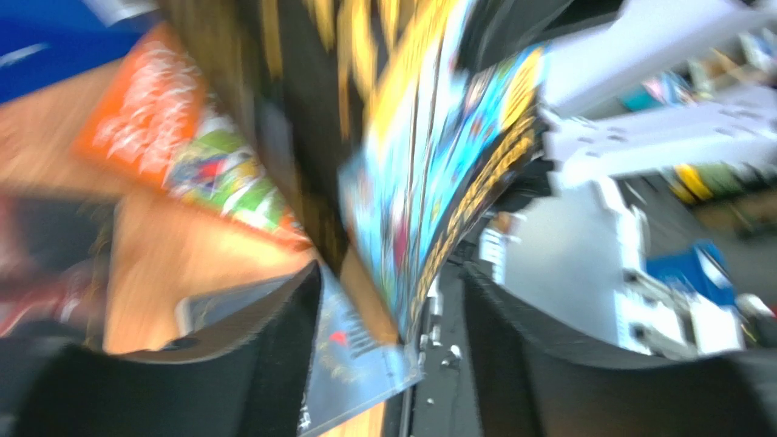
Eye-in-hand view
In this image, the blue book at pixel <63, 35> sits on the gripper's left.
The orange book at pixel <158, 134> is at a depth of 31.5 cm.
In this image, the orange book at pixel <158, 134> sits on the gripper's left.
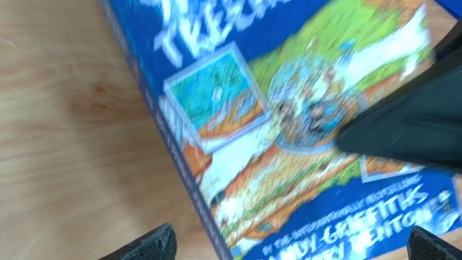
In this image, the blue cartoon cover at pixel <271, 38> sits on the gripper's left.
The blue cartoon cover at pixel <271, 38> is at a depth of 20.5 cm.
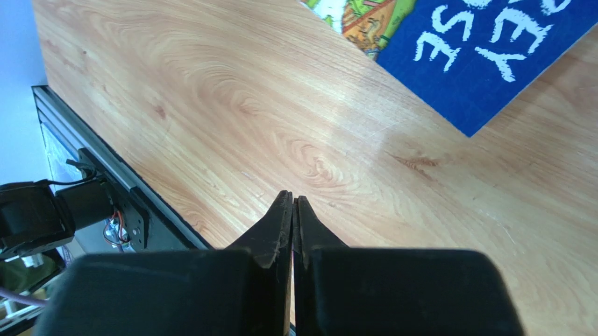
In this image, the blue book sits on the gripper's right.
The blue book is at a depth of 11.2 cm.
